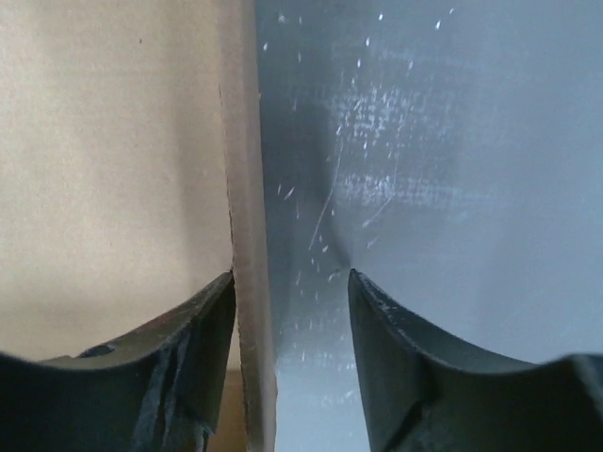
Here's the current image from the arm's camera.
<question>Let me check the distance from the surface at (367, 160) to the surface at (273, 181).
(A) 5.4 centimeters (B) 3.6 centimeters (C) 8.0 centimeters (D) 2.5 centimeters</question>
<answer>(B)</answer>
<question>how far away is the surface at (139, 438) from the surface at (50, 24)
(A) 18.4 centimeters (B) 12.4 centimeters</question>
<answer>(B)</answer>
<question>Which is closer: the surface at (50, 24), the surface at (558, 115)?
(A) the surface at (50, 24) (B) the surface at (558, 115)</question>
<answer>(A)</answer>
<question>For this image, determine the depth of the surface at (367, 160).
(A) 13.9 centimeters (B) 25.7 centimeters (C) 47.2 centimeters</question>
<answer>(A)</answer>
